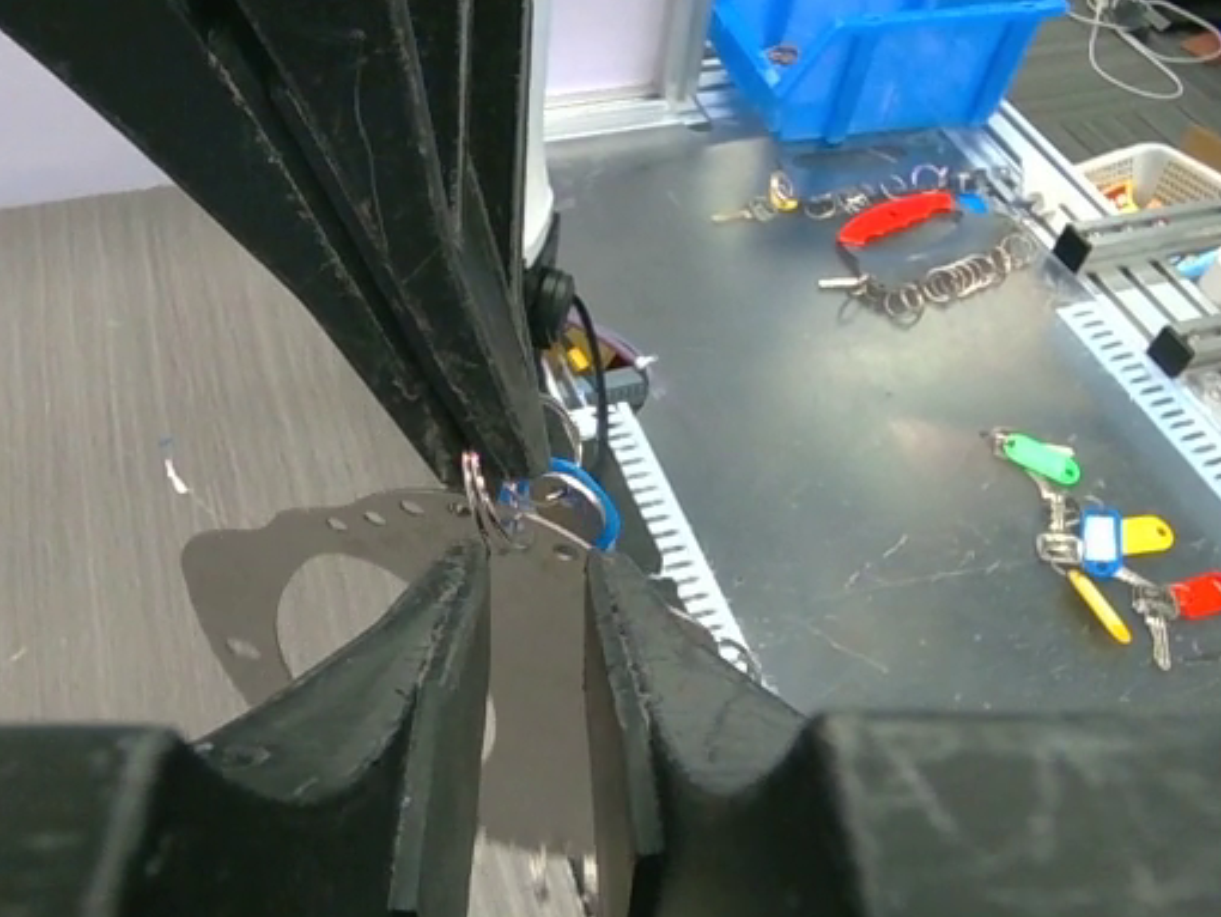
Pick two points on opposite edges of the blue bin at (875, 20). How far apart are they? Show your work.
Physical size ~ 26.9 cm
Edges: (717, 46), (1060, 14)
Size in pixels = sqrt((1060 - 717)**2 + (46 - 14)**2) = 344 px
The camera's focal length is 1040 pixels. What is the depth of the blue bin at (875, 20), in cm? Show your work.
Depth = focal length * physical size / size in pixels = 1040 * 26.9 / 344 = 81.3 cm
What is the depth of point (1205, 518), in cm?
63.5
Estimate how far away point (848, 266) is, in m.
0.764
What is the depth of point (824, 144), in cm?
85.9
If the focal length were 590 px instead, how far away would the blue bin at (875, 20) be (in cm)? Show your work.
Depth = focal length * physical size / size in pixels = 590 * 26.9 / 344 = 46.1 cm
